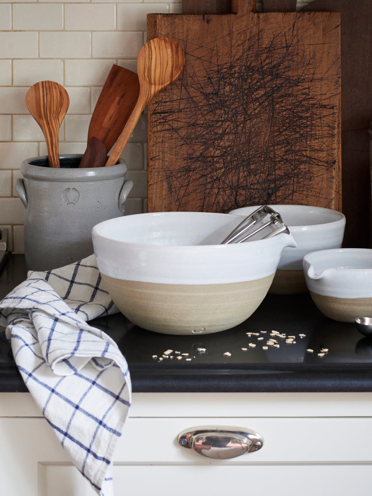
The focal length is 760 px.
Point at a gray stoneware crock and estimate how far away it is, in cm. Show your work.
Position in the image: (67, 207)
Opposite edges: (26, 264), (120, 159)
Size in pixels = sqrt((120 - 26)**2 + (264 - 159)**2) = 141 px
Actual size ~ 22.9 cm
Depth = focal length * actual size / size in pixels = 760 * 22.9 / 141 = 123.4 cm
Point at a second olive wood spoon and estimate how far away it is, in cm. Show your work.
Position in the image: (151, 81)
Opposite edges: (110, 164), (171, 40)
Size in pixels = sqrt((171 - 110)**2 + (164 - 40)**2) = 138 px
Actual size ~ 23.5 cm
Depth = focal length * actual size / size in pixels = 760 * 23.5 / 138 = 129.4 cm
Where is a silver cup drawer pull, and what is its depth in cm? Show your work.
Position in the image: (221, 440)
Opposite edges: (178, 439), (262, 442)
Size in pixels = sqrt((262 - 178)**2 + (442 - 439)**2) = 84 px
Actual size ~ 10.3 cm
Depth = focal length * actual size / size in pixels = 760 * 10.3 / 84 = 93.2 cm
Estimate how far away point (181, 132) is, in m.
1.332
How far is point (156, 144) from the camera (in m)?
1.334
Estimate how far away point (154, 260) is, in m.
0.939
